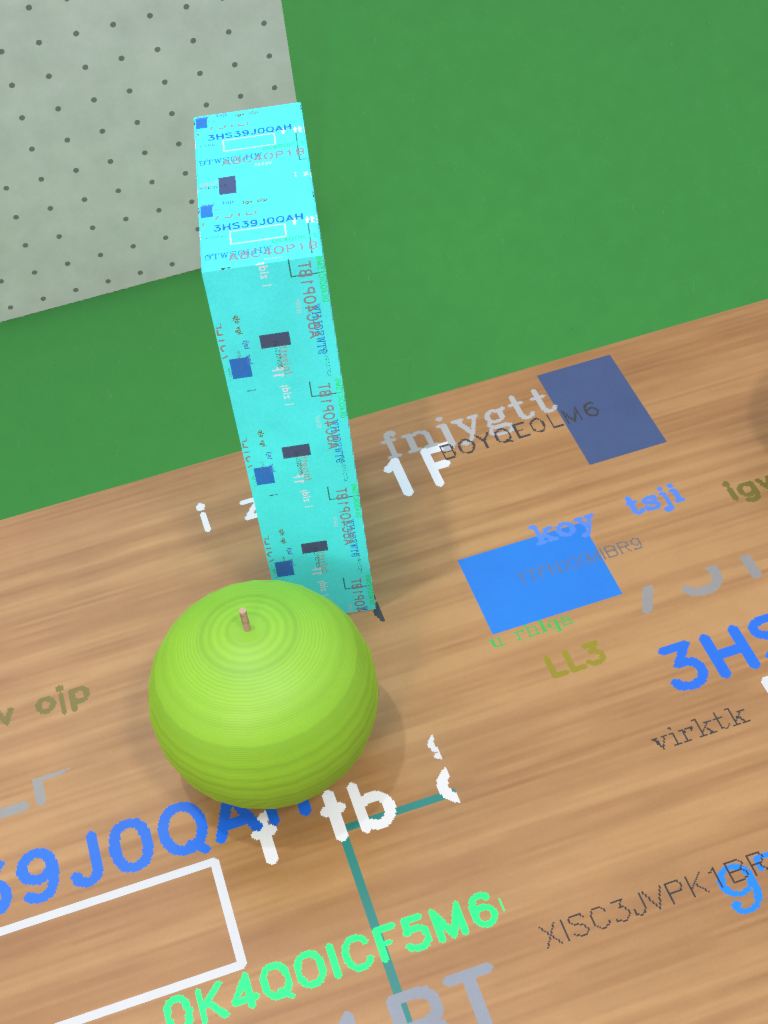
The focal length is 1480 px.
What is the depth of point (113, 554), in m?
0.63
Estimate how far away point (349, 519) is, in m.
0.56
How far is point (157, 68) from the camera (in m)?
1.82
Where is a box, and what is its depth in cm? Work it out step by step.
Location: (281, 347)
Edges: (224, 372), (338, 355)
Span in pixels = sqrt((338 - 224)**2 + (372 - 355)**2) = 115 px
Real span ~ 3.9 cm
Depth = focal length * real span / span in pixels = 1480 * 3.9 / 115 = 50.2 cm
